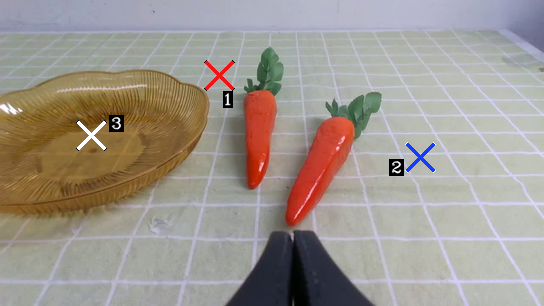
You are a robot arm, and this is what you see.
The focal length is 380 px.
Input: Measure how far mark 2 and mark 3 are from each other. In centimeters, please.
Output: Approximately 35.4 centimeters.
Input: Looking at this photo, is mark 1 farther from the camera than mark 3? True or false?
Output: True
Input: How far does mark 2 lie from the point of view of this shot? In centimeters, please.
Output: The camera is 39.0 centimeters from mark 2.
